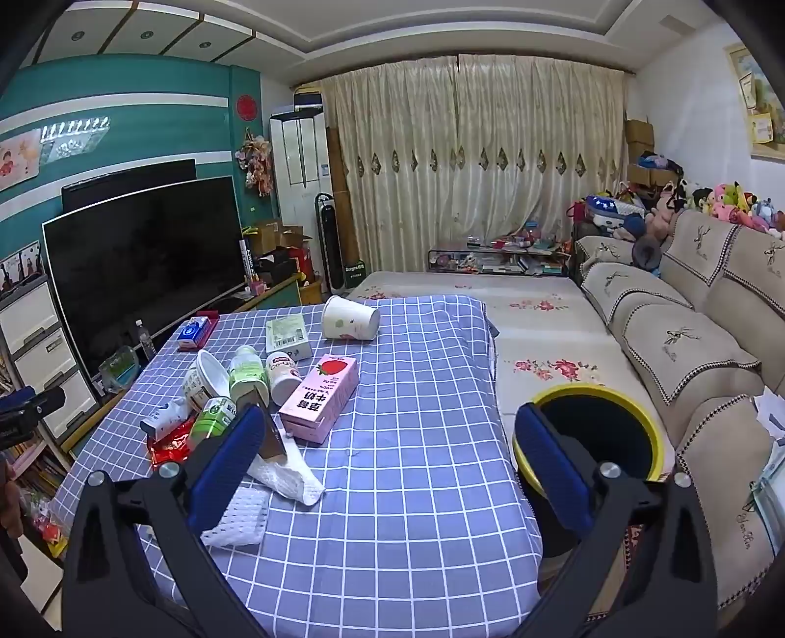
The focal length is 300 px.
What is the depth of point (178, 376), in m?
0.45
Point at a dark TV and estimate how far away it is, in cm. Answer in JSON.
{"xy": [151, 255], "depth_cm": 130.3}
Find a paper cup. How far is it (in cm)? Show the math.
Location: (344, 320)
Edge pixels: (322, 315), (378, 324)
Span in pixels = √((378 − 322)² + (324 − 315)²) = 57 px
Real span ≈ 9.5 cm
Distance from the camera = focal length × real span / span in pixels = 300 × 9.5 / 57 = 50.0 cm
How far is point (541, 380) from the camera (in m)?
1.13
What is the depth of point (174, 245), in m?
1.46
